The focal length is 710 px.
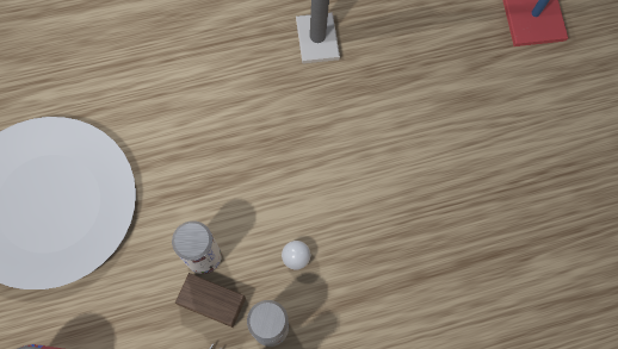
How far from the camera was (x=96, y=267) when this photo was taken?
104.2 centimetres

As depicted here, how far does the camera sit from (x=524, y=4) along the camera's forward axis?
1.189 m

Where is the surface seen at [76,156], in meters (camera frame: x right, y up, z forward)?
(-0.356, 0.028, 1.105)

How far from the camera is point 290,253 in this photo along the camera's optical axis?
1034 millimetres

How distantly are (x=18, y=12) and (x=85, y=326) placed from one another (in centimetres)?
52.8

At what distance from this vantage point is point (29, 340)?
1.033 meters

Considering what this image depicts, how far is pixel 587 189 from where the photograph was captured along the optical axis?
111.4 cm

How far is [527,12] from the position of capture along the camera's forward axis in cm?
118.4

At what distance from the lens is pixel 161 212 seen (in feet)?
3.574

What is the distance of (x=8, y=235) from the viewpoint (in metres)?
1.071

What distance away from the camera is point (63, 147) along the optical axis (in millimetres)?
1107

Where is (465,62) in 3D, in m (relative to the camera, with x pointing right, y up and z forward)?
(0.263, 0.188, 1.172)

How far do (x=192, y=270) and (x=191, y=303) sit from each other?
0.059 meters

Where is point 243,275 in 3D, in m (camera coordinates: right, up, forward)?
(-0.097, -0.151, 1.065)

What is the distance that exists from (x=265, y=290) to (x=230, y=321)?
77 mm
